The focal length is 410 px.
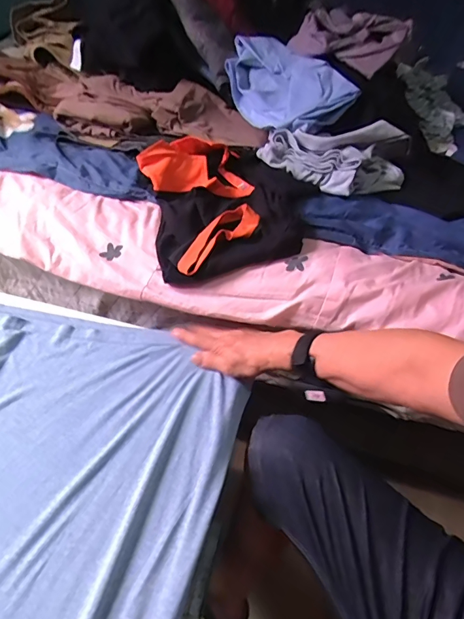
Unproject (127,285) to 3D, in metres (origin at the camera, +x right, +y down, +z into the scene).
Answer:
(-0.156, -0.036, 0.616)

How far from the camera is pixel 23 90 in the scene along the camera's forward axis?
85.5 cm

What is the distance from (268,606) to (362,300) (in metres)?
0.618

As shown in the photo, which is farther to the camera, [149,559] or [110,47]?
[110,47]

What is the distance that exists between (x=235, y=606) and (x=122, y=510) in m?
0.410

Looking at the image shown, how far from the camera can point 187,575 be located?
16.83 inches

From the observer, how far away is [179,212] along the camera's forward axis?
653 millimetres

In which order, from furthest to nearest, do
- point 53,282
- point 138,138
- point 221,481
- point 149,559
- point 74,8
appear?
point 74,8 > point 138,138 > point 53,282 > point 221,481 > point 149,559

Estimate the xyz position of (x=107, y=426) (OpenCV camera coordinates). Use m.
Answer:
(-0.159, 0.150, 0.529)

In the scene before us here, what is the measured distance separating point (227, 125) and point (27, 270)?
0.497 m

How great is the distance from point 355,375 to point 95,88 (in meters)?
0.844

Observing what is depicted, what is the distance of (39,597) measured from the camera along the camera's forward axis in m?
0.408

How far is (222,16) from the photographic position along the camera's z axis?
35.39 inches

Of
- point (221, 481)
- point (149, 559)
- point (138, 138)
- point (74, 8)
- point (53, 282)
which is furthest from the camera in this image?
point (74, 8)

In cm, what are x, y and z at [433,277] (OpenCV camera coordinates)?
(29.6, -4.7, 60.6)

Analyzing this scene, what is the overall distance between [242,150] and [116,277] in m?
0.366

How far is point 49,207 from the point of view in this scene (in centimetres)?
66.3

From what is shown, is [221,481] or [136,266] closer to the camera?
[221,481]

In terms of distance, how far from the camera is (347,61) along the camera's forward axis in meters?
0.849

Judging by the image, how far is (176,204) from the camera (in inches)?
26.02

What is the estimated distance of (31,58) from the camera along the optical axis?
91.0cm

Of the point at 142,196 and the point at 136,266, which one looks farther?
the point at 142,196

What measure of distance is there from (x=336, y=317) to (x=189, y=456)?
272 mm
